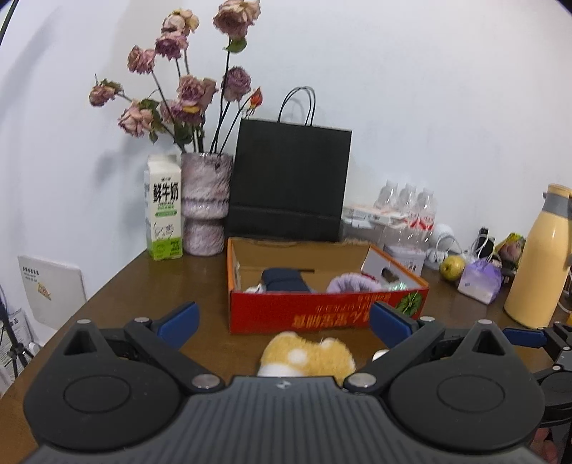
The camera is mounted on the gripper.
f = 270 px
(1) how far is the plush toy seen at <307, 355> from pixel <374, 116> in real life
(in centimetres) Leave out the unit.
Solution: 63.1
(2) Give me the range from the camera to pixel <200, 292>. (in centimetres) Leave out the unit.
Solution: 45.1
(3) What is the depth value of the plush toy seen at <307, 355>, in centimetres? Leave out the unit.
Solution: 25.2
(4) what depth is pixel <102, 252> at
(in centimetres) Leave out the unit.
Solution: 71.6
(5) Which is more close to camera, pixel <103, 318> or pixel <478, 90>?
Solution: pixel <103, 318>
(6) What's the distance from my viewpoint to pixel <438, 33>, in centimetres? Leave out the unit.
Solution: 55.0
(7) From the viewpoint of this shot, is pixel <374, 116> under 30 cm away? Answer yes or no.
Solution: No.
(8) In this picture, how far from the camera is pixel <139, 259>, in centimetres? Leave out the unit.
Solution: 54.1
